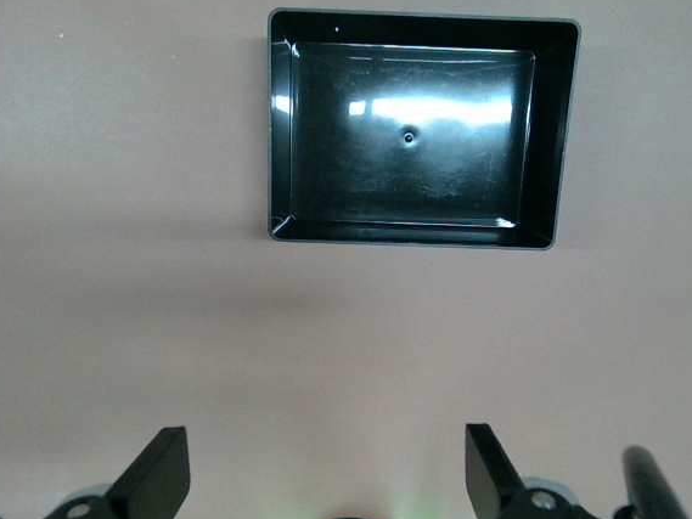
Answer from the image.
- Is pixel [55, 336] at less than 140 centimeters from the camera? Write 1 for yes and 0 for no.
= 1
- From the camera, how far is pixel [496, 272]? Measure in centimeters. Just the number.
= 63.1
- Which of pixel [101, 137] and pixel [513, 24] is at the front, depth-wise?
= pixel [513, 24]
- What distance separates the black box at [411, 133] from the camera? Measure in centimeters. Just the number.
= 59.7
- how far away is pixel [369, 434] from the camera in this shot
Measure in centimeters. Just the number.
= 69.2
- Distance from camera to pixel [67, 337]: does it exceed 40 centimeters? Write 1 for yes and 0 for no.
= 1
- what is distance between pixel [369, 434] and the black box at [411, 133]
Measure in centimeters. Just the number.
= 43.3
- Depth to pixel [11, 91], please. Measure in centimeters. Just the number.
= 60.1
